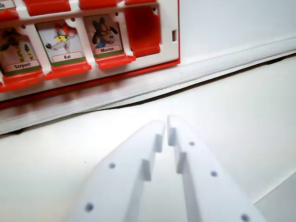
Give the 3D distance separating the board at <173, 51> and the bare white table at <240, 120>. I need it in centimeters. 10.3
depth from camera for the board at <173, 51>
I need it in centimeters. 15.1
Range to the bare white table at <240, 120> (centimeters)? 17.2
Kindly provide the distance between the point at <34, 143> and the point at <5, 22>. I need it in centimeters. 9.0
